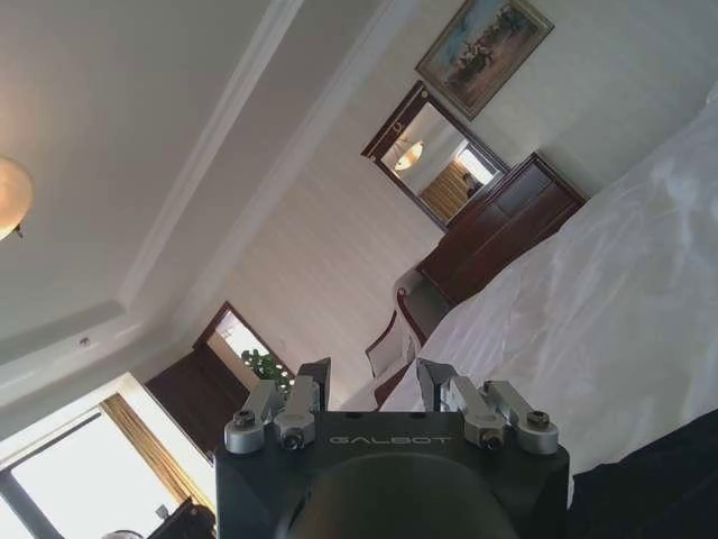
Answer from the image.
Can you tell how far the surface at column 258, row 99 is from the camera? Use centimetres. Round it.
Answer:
304 cm
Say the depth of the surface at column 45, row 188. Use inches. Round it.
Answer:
94 in
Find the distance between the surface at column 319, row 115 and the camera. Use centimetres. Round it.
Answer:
375 cm
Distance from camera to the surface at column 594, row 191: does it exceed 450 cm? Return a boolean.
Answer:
False
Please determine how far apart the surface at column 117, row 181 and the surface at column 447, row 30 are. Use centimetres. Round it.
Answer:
253 cm
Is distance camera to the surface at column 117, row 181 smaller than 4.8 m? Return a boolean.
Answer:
True
